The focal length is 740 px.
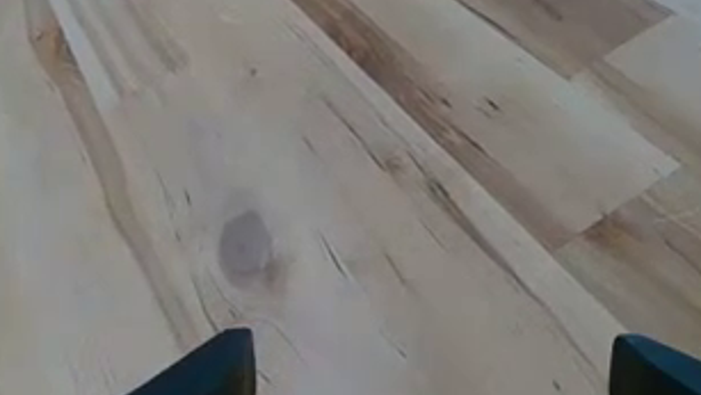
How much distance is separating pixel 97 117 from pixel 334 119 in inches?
4.04

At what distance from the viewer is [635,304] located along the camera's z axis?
172 millimetres

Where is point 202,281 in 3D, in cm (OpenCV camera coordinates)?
(-4.3, 2.5, 21.8)

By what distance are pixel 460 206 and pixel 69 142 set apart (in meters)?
0.160

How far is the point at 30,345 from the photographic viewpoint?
0.222 metres

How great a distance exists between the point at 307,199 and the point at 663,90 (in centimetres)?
11.0

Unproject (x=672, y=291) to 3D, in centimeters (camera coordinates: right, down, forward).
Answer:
(7.6, 2.2, 17.1)

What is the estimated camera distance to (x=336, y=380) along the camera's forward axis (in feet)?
0.598

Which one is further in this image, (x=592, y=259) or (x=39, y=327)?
(x=39, y=327)

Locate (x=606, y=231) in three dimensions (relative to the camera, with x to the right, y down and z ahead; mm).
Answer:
(66, 9, 187)

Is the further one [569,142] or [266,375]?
[569,142]

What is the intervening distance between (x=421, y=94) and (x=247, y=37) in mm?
89

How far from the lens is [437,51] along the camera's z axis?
0.257 meters

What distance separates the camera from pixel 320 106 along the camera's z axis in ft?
0.841

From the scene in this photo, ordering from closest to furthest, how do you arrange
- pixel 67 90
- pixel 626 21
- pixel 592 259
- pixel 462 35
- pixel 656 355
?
pixel 656 355
pixel 592 259
pixel 626 21
pixel 462 35
pixel 67 90

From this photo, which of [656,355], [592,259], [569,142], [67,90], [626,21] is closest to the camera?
[656,355]

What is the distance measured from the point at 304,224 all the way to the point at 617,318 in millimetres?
94

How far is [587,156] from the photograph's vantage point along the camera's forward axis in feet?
0.676

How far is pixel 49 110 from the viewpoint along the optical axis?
30.7 cm

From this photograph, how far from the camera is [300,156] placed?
0.794ft

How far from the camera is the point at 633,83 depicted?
220 mm

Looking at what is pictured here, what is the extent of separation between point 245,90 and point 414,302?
120 millimetres

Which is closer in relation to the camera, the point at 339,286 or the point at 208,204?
the point at 339,286
